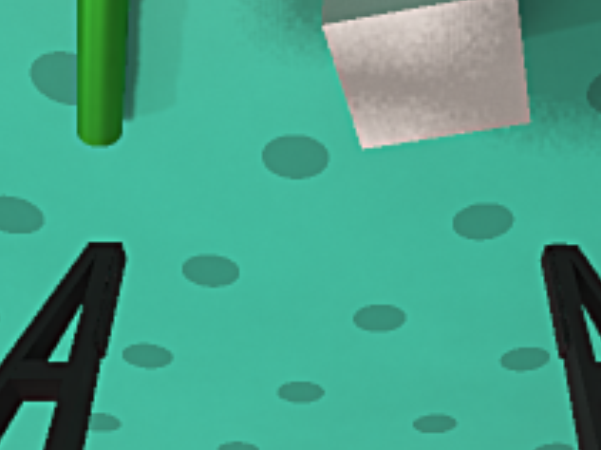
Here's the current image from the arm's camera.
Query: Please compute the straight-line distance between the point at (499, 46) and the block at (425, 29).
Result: 0.6 inches.
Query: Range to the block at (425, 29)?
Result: 5.7 inches.
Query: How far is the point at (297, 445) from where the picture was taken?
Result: 13.8 inches.
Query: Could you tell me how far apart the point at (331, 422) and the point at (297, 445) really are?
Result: 1.0 inches.
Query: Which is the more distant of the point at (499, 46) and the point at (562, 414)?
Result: The point at (562, 414).
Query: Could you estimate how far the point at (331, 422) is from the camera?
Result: 13.1 inches.
